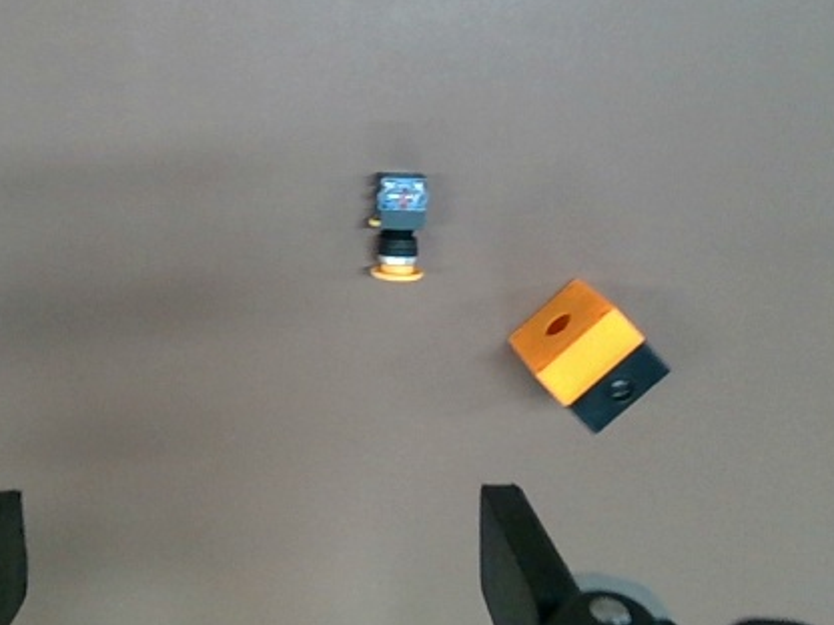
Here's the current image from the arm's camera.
Query: How far must the fingertips go to be at the orange-yellow cap at <397, 271>?
Result: 41.0cm
